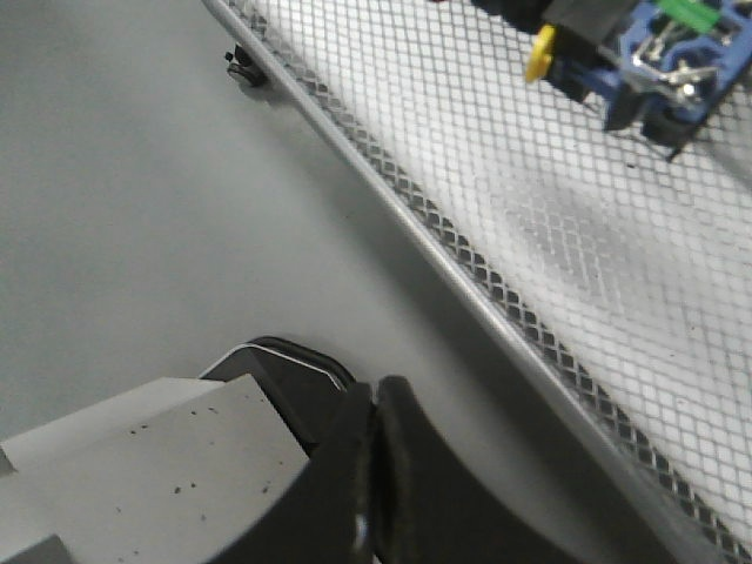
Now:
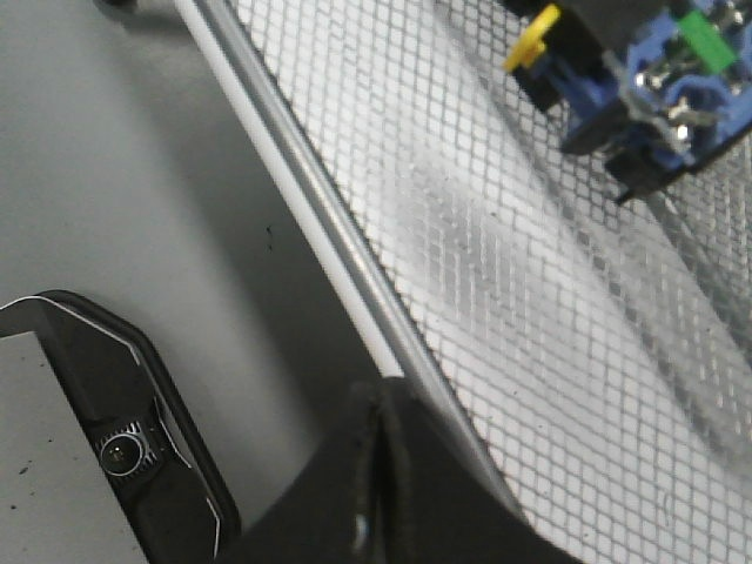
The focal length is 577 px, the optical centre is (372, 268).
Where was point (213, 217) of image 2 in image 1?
[375, 247]
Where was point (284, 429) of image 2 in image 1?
[482, 433]
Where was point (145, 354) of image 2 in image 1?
[342, 379]
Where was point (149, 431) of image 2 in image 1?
hidden
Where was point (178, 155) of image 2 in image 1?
[334, 199]
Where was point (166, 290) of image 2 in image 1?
[348, 321]
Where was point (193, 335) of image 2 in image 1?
[379, 357]
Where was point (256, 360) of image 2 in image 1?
[441, 370]
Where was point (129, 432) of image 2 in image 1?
hidden
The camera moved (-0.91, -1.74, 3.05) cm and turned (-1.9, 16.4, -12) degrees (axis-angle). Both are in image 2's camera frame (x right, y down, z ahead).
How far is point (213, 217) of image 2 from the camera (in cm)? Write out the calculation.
In image 1: (375, 247)
Lens distortion: small
Corrected for the turn = (375, 247) rotated by (1.9, -16.4, 12) degrees = (213, 210)
Shift in y = 210 - 217 = -7 px, too small to triangulate
Depth by eye: about 97.7 cm
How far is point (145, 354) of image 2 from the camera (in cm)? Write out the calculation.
In image 1: (342, 379)
Lens distortion: small
Corrected for the turn = (342, 379) rotated by (1.9, -16.4, 12) degrees = (149, 339)
Shift in y = 339 - 354 = -15 px
Pixels from centre = 339 - 268 = 71 px
Depth = (focal length * move down - pixels from centre * move ahead) / shift = (577 * (-1.74) - 71 * 3.05) / (-15) = (-1003.98 - 216.55) / (-15) = -1220.53 / (-15) = 81.4 cm
